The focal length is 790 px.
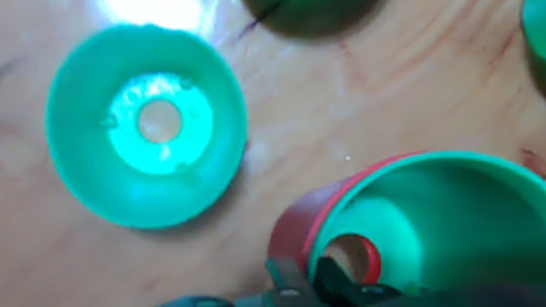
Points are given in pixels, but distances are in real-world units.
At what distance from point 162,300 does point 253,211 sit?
0.204ft

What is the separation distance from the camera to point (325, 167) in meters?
0.39

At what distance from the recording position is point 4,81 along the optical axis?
0.38 m

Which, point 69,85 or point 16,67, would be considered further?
point 16,67

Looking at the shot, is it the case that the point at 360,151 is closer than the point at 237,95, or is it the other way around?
the point at 237,95

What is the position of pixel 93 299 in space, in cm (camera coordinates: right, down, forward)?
(-8.7, 7.1, 38.6)

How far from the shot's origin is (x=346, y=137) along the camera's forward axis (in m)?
0.39

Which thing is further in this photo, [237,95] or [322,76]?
[322,76]

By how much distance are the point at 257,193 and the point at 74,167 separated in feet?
0.36

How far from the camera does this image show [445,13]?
1.294ft

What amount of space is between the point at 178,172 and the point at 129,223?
9.2 centimetres

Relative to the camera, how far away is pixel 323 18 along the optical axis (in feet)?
1.28

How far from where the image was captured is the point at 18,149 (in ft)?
1.24

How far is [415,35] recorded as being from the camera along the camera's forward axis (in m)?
0.39

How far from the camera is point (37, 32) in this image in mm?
376

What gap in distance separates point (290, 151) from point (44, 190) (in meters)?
0.12

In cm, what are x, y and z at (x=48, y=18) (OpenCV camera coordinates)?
(-11.0, -6.6, 37.6)

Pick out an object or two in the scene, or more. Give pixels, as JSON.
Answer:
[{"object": "red cup", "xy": [302, 227]}]
